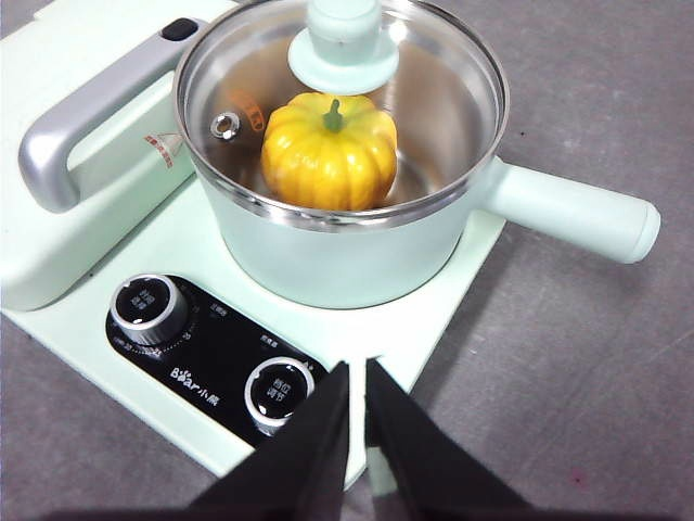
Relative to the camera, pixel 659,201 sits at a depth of 15in.
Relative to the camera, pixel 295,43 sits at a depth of 9in.
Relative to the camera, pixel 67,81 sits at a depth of 12in.
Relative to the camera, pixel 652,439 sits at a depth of 12in.
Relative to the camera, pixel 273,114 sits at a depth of 11in.
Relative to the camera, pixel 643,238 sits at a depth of 9in.
